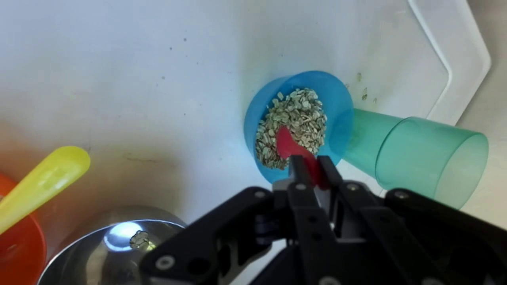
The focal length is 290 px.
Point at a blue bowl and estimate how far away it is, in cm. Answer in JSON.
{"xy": [317, 80], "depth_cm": 30.0}
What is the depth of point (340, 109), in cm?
32.3
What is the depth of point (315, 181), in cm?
15.6
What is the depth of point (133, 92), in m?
0.237
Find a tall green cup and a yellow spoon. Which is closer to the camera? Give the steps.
Tall green cup: at (423, 155), depth ≈ 25.7 cm
Yellow spoon: at (64, 165), depth ≈ 17.6 cm
Compare the depths: 17.6 < 25.7
Answer: yellow spoon
